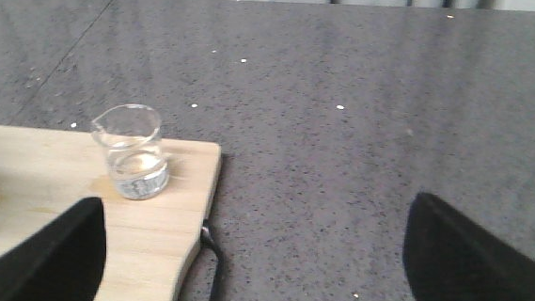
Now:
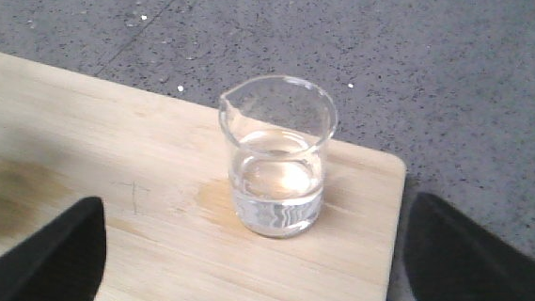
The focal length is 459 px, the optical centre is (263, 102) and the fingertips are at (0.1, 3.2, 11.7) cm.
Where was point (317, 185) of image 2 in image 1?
[160, 163]
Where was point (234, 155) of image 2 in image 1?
[108, 157]
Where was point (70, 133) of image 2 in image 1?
out of view
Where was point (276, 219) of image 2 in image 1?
[140, 189]
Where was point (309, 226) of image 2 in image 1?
[161, 189]
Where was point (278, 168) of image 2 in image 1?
[137, 159]
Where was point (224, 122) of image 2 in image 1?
[97, 137]
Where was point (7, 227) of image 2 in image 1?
out of view
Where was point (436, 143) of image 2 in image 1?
[246, 133]
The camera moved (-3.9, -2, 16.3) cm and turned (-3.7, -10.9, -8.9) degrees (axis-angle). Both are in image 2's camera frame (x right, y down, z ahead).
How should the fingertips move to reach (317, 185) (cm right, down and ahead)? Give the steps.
Same point in image 1: (160, 163)
Lens distortion: small
With the camera's turn undone = (160, 163) rotated by (3.7, 10.9, 8.9) degrees = (243, 122)
Shift in x = 243 − 317 = -74 px
Pixels from centre = 243 − 263 = -20 px
Depth = (focal length × move right − pixels from centre × move ahead) / shift = (459 × (-3.9) − (-20) × 16.3) / (-74) = (-1790.1 − (-326)) / (-74) = -1464.1 / (-74) = 19.8 cm
Right of the camera = (x − centre x) × depth / focal length = (317 − 263) × 19.8 / 459 = 2.3 cm
Down from the camera = (y − centre y) × depth / focal length = (185 − 102) × 19.8 / 459 = 3.6 cm
Offset = (right, down, depth) − fingertips = (2.3, 3.6, 19.8) − (0.1, 3.2, 11.7) = (2.2, 0.4, 8.1) cm
Would the fingertips close on that exact spot? no
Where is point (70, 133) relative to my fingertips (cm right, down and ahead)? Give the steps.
Same point in image 1: out of view, so can't triangulate
Estimated depth ≈ 25.9 cm
Right of the camera = (x − centre x) × depth / focal length = (70 − 263) × 25.9 / 459 = -10.9 cm
Down from the camera = (y − centre y) × depth / focal length = (133 − 102) × 25.9 / 459 = 1.7 cm
Offset = (right, down, depth) − fingertips = (-10.9, 1.7, 25.9) − (0.1, 3.2, 11.7) = (-11.0, -1.5, 14.2) cm
Would the fingertips close on that exact spot? no
